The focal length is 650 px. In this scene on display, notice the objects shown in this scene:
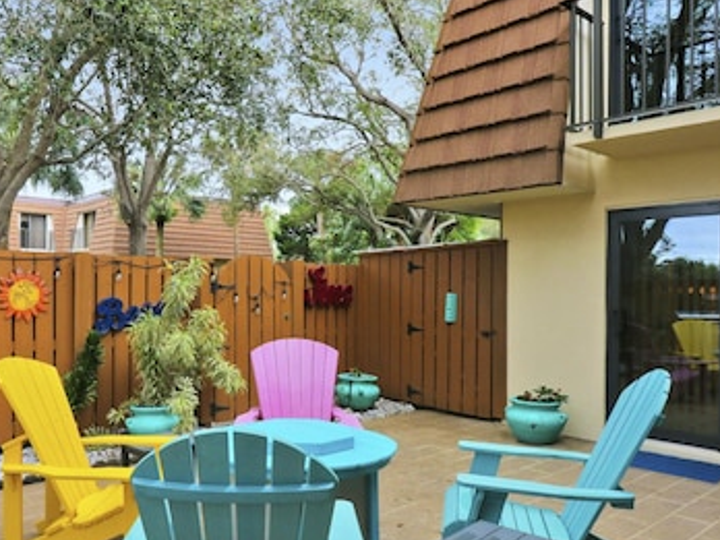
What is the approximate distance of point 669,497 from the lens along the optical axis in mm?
4541

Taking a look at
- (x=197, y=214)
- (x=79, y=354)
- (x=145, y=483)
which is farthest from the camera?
(x=197, y=214)

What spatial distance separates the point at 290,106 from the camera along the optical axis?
39.5 feet

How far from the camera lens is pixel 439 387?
24.6 ft

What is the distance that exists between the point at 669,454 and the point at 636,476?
837mm

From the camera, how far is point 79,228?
62.3 feet

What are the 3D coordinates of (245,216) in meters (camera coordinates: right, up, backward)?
(-3.67, 1.67, -20.12)

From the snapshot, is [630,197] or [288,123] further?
[288,123]

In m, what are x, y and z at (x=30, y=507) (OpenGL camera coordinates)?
(-2.05, -1.48, -3.69)

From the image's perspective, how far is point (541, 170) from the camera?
229 inches

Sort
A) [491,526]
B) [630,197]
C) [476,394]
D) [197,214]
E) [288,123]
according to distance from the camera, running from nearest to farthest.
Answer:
[491,526], [630,197], [476,394], [288,123], [197,214]

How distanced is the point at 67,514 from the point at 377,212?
590 inches

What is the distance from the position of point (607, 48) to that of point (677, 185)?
128cm

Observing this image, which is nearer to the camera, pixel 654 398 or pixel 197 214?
pixel 654 398

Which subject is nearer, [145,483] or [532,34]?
[145,483]

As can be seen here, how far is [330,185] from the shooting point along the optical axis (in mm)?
15844

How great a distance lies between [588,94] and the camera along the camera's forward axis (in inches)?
235

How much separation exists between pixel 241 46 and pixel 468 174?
291cm

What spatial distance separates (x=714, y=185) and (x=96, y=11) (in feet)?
18.0

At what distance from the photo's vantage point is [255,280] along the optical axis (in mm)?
7048

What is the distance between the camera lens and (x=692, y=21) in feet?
18.0

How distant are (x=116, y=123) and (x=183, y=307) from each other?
3.41 metres

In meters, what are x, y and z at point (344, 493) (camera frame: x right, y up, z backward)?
(-0.09, -1.11, -3.21)
